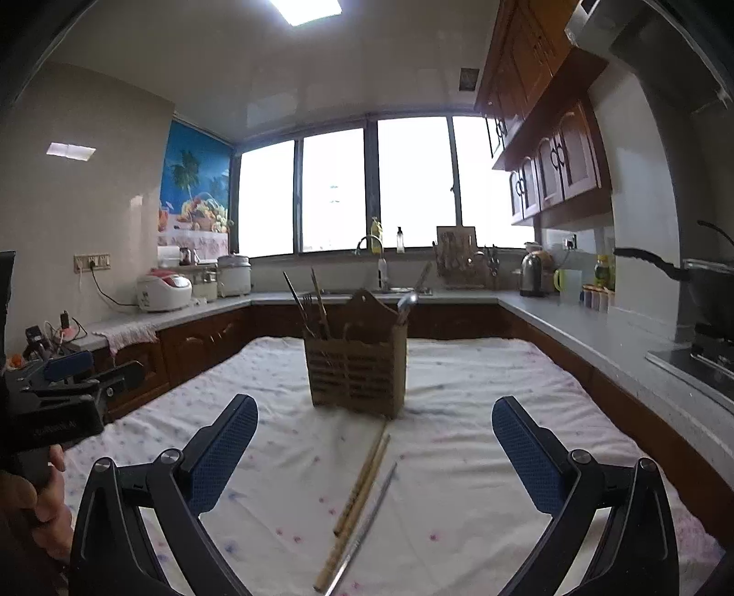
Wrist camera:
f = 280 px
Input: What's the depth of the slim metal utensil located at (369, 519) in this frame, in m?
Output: 0.21
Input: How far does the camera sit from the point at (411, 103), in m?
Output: 1.77
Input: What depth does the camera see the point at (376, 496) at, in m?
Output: 0.24
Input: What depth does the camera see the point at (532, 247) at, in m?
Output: 1.81
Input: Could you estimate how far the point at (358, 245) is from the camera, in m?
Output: 1.95
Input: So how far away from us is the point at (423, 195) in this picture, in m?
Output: 2.04
